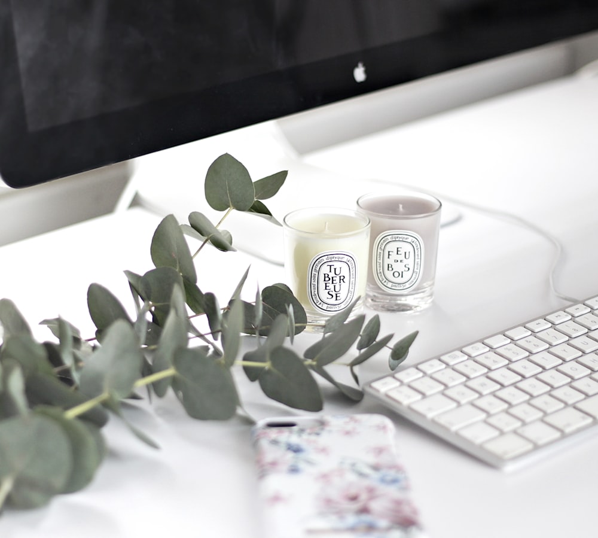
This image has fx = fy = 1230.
How much distance lies between the round green leaf at (204, 385) and the clear glass candle holder at (326, 259), point to point?
[a] 24.6 cm [b] 14.2 cm
b
Checking: how far is the diptyque candle label at (332, 280) from my camera right now?
[a] 138.6 cm [b] 69.4 cm [c] 34.7 cm [d] 17.4 cm
b
How distant is the diptyque candle label at (332, 280) from the keyboard key at (460, 417)?
[a] 12.8 cm [b] 8.2 cm
a
camera to the round green leaf at (204, 385) distance pls
[a] 26.2 cm [b] 126.2 cm [c] 57.5 cm [d] 11.9 cm
c
Relative to the camera, is the surface at (559, 293) farther off than the eucalyptus leaf at (168, 349)?
[a] Yes [b] No
a
What distance separates the clear glass candle holder at (326, 259) from the camera?
[a] 107.2 cm [b] 259.5 cm [c] 68.9 cm [d] 166.8 cm
c
Which of the two, the keyboard key at (460, 417) or the surface at (28, 280), is further from the camera?
[a] the keyboard key at (460, 417) [b] the surface at (28, 280)
b
How far from the camera would you say the surface at (10, 285) is?
[a] 78.7 cm [b] 159.2 cm
a
